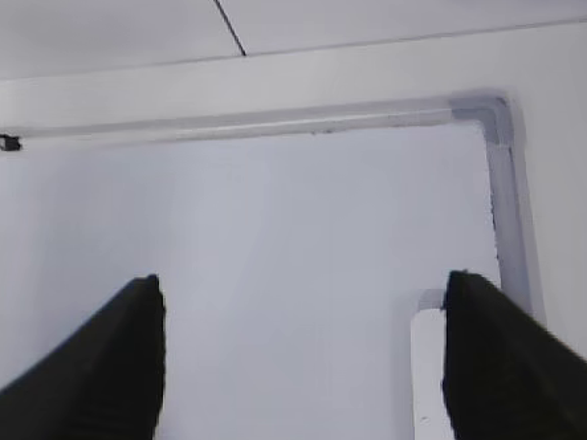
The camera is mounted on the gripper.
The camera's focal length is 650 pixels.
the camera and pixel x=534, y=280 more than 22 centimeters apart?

yes

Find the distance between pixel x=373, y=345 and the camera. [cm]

approx. 49.1 centimeters

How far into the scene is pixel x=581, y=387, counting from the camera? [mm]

approx. 82 millimeters

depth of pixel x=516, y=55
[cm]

approx. 54.0 centimeters

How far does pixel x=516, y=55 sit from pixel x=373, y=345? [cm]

approx. 27.0 centimeters

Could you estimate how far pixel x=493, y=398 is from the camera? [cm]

approx. 9.9 centimeters

